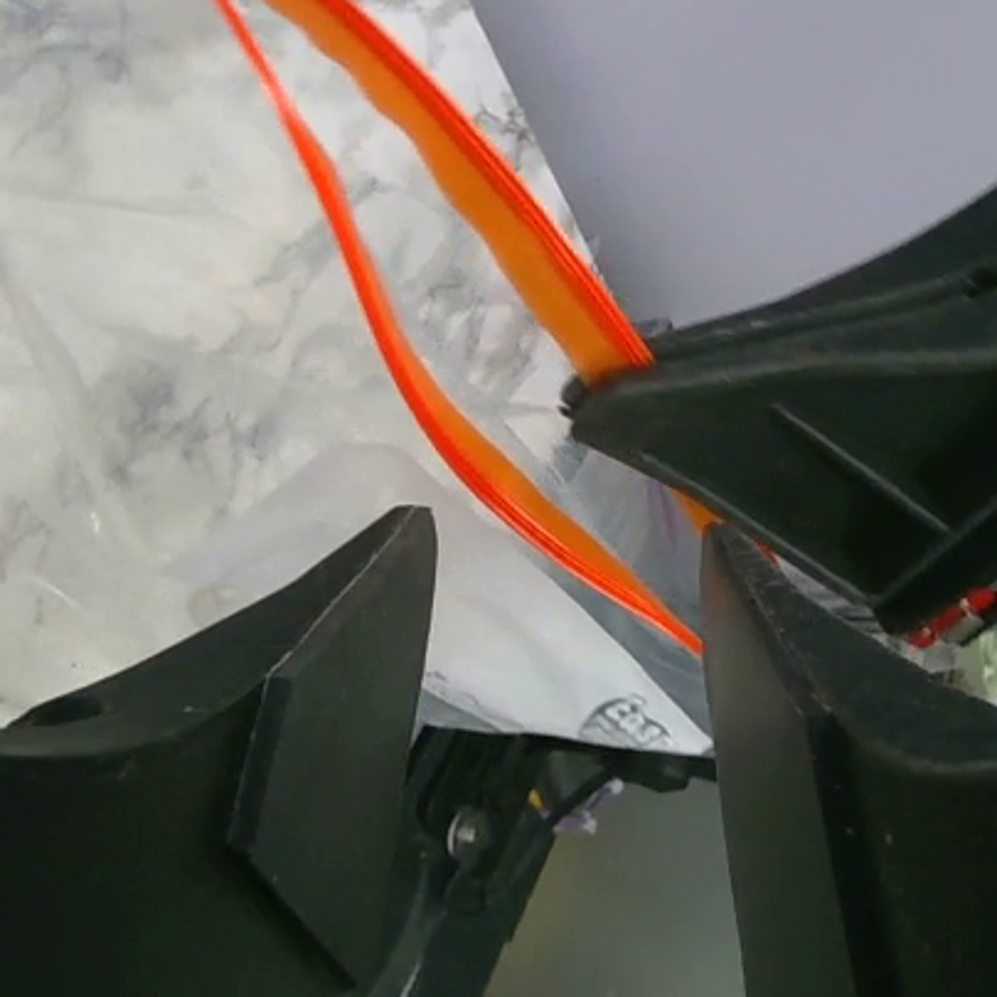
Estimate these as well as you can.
I need to move sideways to line up with the bag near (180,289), and the move is 17cm to the left.
Measured along the approach axis, the fingertips are short of the bag by 22cm.
